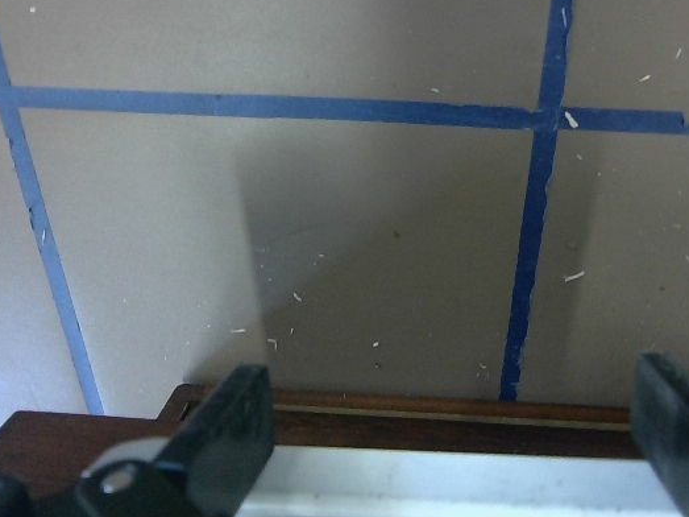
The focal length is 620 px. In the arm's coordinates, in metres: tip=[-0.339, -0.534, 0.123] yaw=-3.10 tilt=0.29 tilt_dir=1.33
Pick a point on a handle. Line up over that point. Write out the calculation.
Handle: at (432, 482)
Going straight down, the gripper lands at: (456, 165)
Error right in the image ~ -0.002 m
Error up in the image ~ -0.024 m
Image right, in the arm's axes = (cos(yaw), sin(yaw)) = (cos(-3.10), sin(-3.10)) = (-0.999, -0.042)
Image up, in the arm's axes = (-sin(yaw), cos(yaw)) = (0.042, -0.999)
Move = error right * image right + error up * image up = -0.002 * (-0.999, -0.042) + (-0.024) * (0.042, -0.999) = (0.001, 0.024) m
Goal = tip + move = (-0.339, -0.534) + (0.001, 0.024) = (-0.338, -0.510) m
Distance to move = sqrt(0.001**2 + 0.024**2) = 0.024 m
Lined up to begin with (within 0.02 m)? 0.024 >= 0.02, so no
